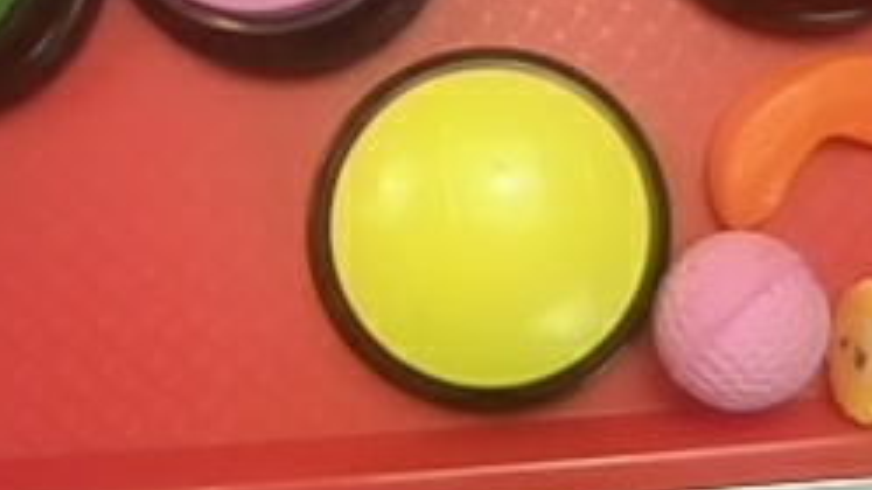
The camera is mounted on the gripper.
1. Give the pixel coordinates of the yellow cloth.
yellow cloth not found
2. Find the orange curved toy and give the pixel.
(x=814, y=138)
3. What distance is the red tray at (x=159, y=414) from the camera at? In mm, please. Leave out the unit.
287
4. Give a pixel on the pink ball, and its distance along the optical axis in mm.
(x=740, y=320), 258 mm
